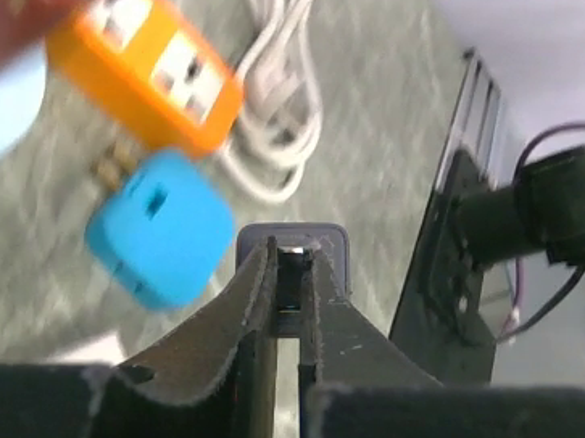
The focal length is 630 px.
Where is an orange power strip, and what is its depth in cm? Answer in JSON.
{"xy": [141, 61], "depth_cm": 27.8}
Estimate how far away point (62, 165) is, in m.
0.266
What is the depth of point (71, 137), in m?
0.274
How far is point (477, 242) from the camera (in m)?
0.516
